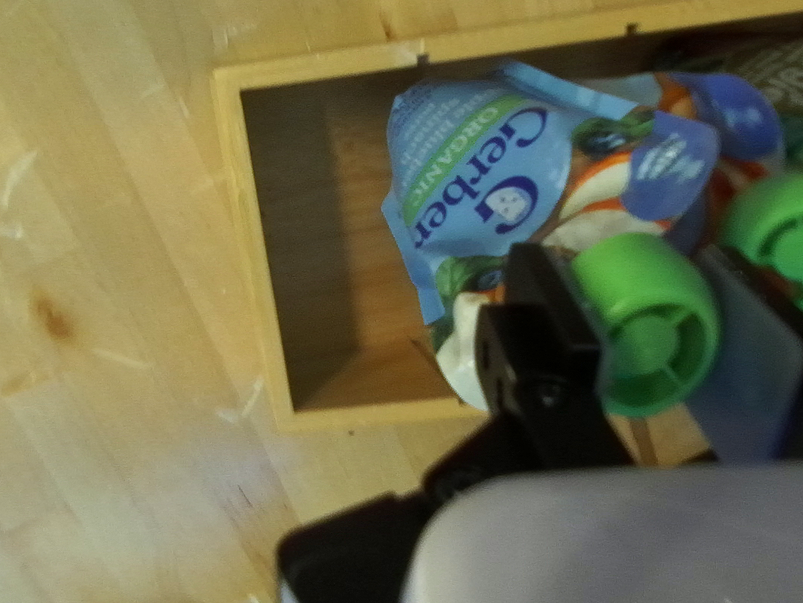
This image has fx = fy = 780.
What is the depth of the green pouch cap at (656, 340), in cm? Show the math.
True size ≈ 3.4 cm
Opposite edges: (630, 232), (672, 406)
Apparent size = √((672 - 630)² + (406 - 232)²) = 179 px
Distance from the camera = focal length × true size / apparent size = 780 × 3.4 / 179 = 14.8 cm
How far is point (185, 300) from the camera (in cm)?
31.7
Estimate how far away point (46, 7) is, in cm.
27.8
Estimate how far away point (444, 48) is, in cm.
23.6
